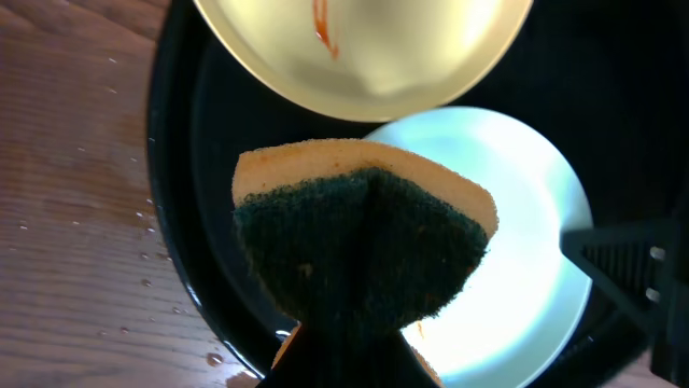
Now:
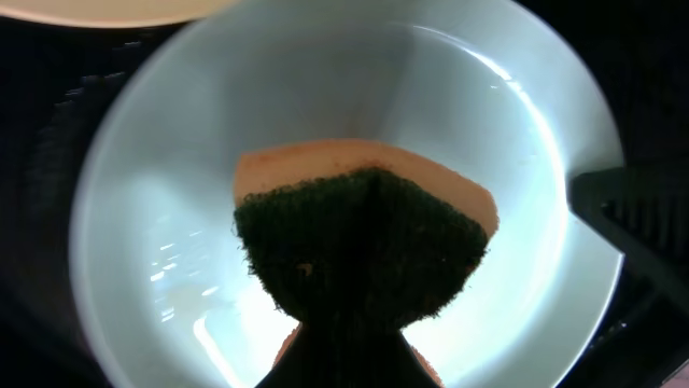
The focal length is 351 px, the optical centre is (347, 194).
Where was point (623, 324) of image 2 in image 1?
[591, 339]
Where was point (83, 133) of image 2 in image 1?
hidden
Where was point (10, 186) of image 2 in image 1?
hidden
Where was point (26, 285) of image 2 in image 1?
[243, 251]
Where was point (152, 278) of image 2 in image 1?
hidden
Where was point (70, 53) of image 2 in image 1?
[308, 128]
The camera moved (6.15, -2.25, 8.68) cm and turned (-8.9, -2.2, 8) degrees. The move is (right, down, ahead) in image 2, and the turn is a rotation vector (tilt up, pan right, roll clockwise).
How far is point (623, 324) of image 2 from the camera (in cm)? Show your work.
In image 1: (591, 339)
Lens distortion: small
Without the rotation = (591, 339) rotated by (8.9, 2.2, -8) degrees = (614, 247)
Parallax in y = 247 - 324 = -77 px
Pixels from centre = 247 - 194 = 53 px
Depth = (focal length · move down - pixels from centre · move ahead) / parallax = (351 · (-2.25) - 53 · 8.68) / (-77) = (-789.75 - 460.04) / (-77) = -1249.79 / (-77) = 16.2 cm
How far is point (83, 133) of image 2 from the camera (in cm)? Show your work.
In image 1: hidden, so can't triangulate
Estimated depth ≈ 11.0 cm
